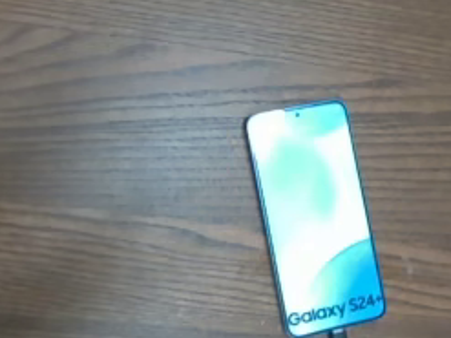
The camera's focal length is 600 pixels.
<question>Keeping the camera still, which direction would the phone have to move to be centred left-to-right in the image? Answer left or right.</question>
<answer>Left</answer>
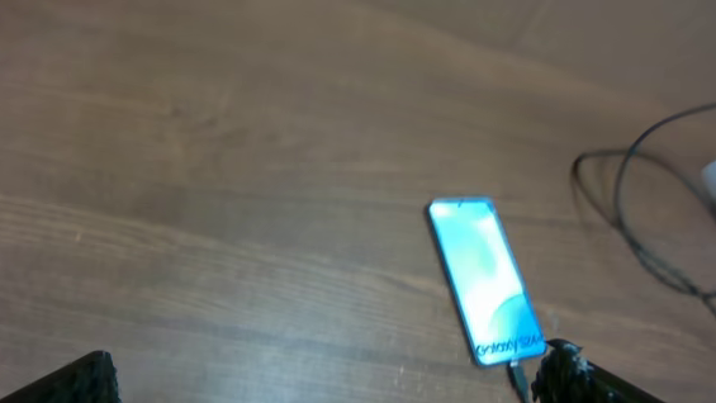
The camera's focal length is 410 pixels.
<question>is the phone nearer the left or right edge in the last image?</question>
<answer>Right</answer>
